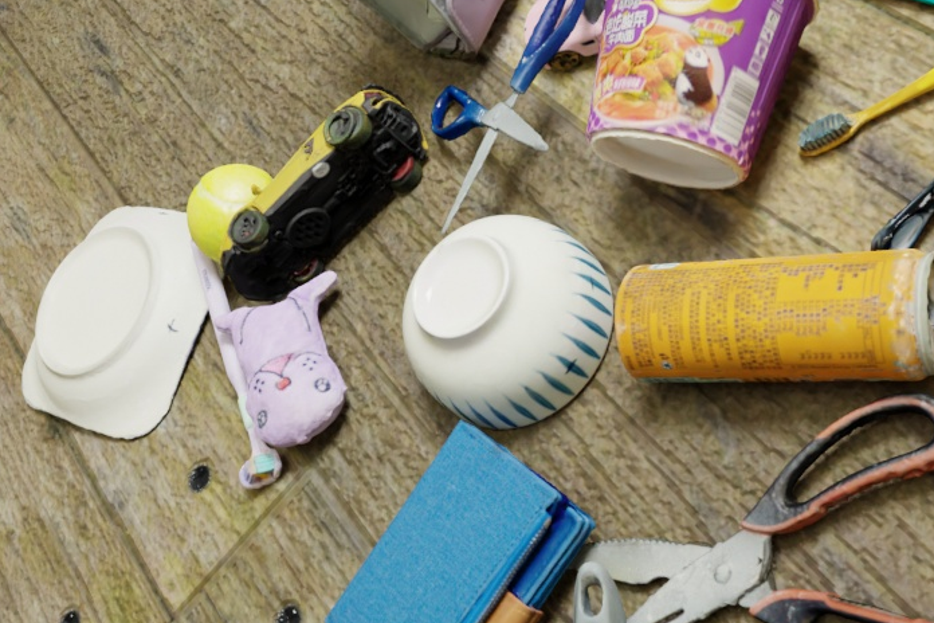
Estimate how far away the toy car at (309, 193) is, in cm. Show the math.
Edge pixels: (225, 280), (413, 114)
True size across the line of sight ≈ 15.3 cm
Size in the image = √((413 − 225)² + (280 − 114)²) = 251 px
Focal length ≈ 1230 px
Distance from the camera = focal length × true size ÷ size in the image = 1230 × 15.3 ÷ 251 = 75.0 cm
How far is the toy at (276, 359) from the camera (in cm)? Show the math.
Edge pixels: (303, 284), (303, 444)
True size across the line of sight ≈ 9.5 cm
Size in the image = 444 − 284 = 160 px
Distance from the camera = focal length × true size ÷ size in the image = 1230 × 9.5 ÷ 160 = 73.0 cm
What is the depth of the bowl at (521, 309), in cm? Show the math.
Edge pixels: (507, 214), (507, 429)
True size across the line of sight ≈ 11.4 cm
Size in the image = 429 − 214 = 215 px
Distance from the camera = focal length × true size ÷ size in the image = 1230 × 11.4 ÷ 215 = 65.2 cm
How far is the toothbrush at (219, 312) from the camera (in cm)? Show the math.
Edge pixels: (203, 254), (255, 489)
True size across the line of sight ≈ 15.1 cm
Size in the image = √((255 − 203)² + (489 − 254)²) = 241 px
Distance from the camera = focal length × true size ÷ size in the image = 1230 × 15.1 ÷ 241 = 77.1 cm
